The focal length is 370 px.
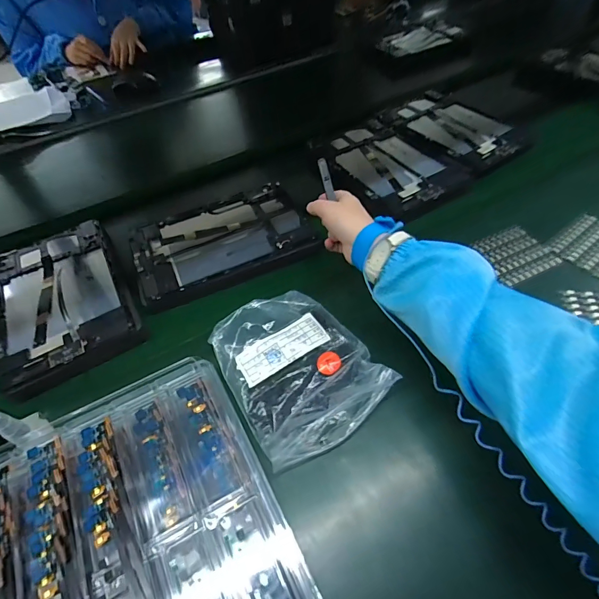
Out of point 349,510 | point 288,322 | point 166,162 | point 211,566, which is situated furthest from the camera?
point 166,162

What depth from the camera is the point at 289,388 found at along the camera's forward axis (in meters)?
0.376

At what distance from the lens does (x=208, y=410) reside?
0.356 metres

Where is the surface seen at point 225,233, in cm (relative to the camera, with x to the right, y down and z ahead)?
(-10.5, -9.4, 52.4)

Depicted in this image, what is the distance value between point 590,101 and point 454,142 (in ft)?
0.849

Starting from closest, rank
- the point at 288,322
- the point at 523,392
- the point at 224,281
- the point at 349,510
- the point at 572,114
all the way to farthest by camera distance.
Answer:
the point at 523,392, the point at 349,510, the point at 288,322, the point at 224,281, the point at 572,114

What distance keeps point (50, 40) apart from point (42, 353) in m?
0.950

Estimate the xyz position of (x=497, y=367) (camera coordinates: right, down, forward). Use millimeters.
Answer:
(144, 49, 269)

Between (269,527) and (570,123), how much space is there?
80.2cm

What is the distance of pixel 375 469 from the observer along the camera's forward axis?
1.096ft

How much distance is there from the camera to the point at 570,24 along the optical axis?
1.234m

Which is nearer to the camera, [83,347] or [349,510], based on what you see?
[349,510]

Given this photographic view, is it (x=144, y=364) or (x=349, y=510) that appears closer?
(x=349, y=510)

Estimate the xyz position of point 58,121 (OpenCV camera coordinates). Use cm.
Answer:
(-51.0, -37.8, 78.6)

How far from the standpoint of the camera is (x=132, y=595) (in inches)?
10.31

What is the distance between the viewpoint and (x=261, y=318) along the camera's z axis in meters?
0.401

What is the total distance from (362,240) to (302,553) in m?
0.280

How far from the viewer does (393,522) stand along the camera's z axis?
313 millimetres

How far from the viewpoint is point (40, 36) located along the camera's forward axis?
3.176 ft

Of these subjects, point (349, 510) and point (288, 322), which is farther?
point (288, 322)

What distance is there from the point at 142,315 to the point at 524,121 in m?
0.795

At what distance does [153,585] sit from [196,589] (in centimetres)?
3.0

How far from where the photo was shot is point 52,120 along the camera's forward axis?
77.7 cm
